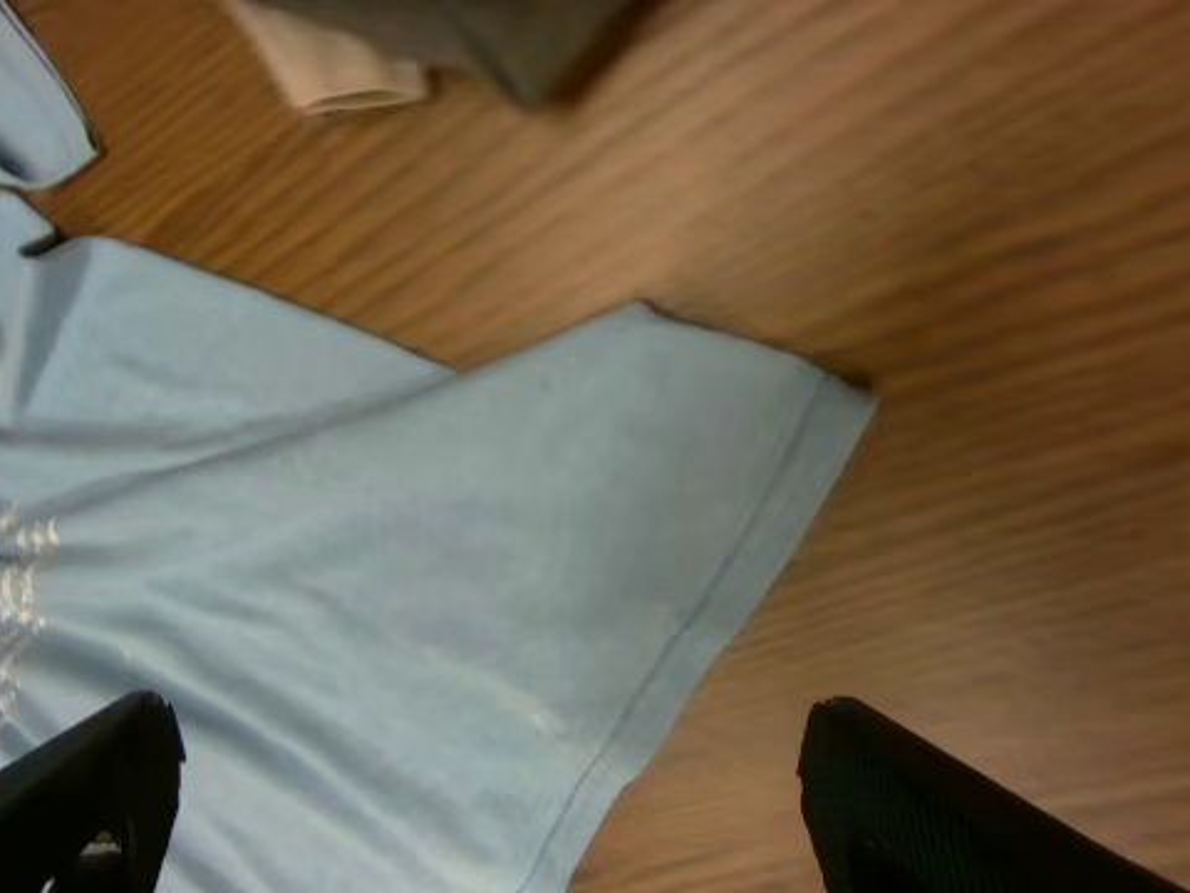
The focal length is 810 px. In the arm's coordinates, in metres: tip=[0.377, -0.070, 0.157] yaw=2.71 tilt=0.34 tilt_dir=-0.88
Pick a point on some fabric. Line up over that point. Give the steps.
Fabric: pixel (85, 482)
Going straight down, the gripper lands at: (658, 414)
Gap right in the image ≈ -0.232 m
Gap up in the image ≈ -0.050 m
Image right, in the arm's axes = (cos(yaw), sin(yaw)) = (cos(2.71), sin(2.71)) = (-0.908, 0.418)
Image up, in the arm's axes = (-sin(yaw), cos(yaw)) = (-0.418, -0.908)
Move = gap right · image right + gap up · image up = -0.232 · (-0.908, 0.418) + (-0.050) · (-0.418, -0.908) = (0.232, -0.052) m
Target = tip + move = (0.377, -0.070) + (0.232, -0.052) = (0.609, -0.122) m
Distance to move = √(0.232² + (-0.052)²) = 0.238 m
Lined up before moving (within 0.02 m)? 0.238 ≥ 0.02, so no
